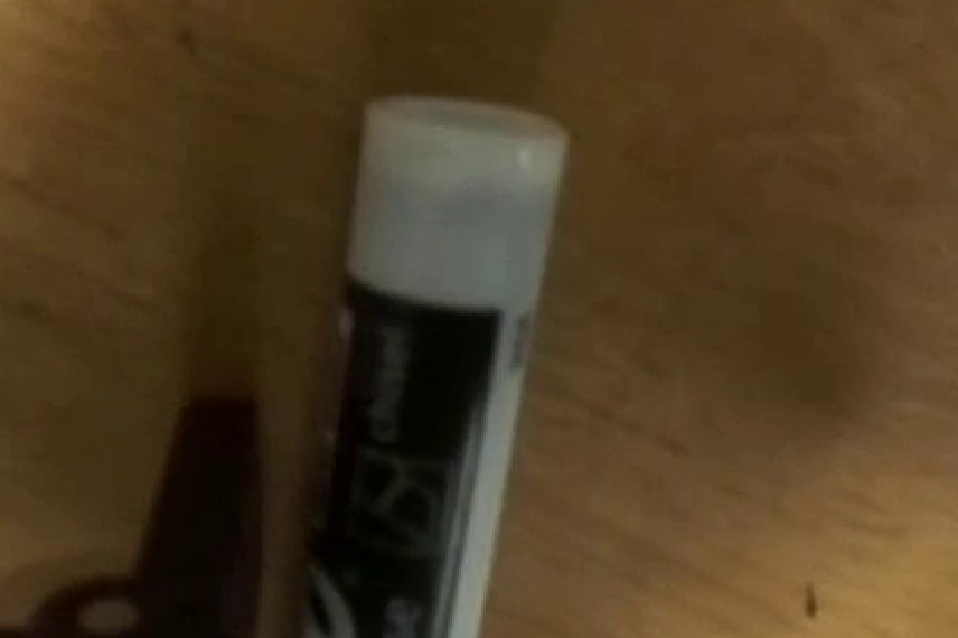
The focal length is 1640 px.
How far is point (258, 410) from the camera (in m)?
0.156
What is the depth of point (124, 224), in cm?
14.9
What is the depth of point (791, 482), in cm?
17.0
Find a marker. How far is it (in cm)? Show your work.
Pixel: (424, 419)
Opposite edges: (336, 404), (512, 436)
Size in the image = sqrt((512 - 336)**2 + (436 - 404)**2) = 179 px
Actual size ~ 1.6 cm
Distance from the camera = focal length * actual size / size in the image = 1640 * 1.6 / 179 = 14.7 cm
